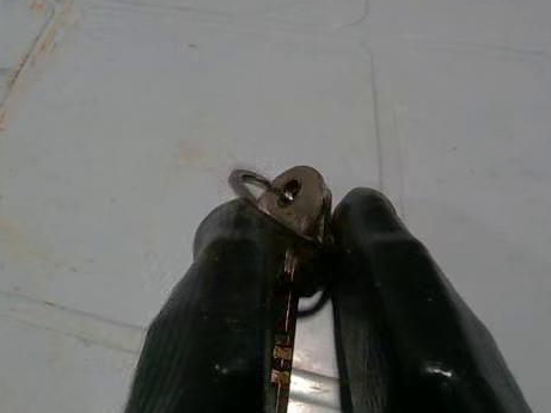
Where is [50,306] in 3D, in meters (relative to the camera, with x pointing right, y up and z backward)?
(-0.047, -0.021, -0.099)

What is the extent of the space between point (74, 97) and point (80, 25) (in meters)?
0.034

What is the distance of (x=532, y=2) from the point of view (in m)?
0.165

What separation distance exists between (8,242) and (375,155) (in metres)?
0.090

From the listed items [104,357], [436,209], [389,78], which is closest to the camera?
[104,357]

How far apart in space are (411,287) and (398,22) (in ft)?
0.372

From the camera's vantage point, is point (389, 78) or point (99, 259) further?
point (389, 78)

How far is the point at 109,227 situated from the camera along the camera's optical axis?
0.110 metres

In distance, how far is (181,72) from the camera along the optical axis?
0.141 m

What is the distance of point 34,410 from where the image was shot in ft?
0.287

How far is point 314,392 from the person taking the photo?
0.091 m

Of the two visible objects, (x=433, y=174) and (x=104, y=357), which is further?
(x=433, y=174)

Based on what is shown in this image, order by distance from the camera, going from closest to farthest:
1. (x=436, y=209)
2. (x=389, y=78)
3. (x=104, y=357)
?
(x=104, y=357)
(x=436, y=209)
(x=389, y=78)

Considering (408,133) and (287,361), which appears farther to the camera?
(408,133)

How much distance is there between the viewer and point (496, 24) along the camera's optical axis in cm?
15.7

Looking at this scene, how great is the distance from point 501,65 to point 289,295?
0.098 m

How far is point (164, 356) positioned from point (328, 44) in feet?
0.377

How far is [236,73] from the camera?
14.1 centimetres

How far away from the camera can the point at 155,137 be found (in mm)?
126

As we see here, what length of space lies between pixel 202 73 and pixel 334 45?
0.137ft

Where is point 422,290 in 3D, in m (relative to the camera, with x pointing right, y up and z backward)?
(0.021, -0.012, -0.070)

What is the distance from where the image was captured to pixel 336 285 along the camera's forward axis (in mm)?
103

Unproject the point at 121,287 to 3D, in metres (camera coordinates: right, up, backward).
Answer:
(-0.033, -0.017, -0.102)
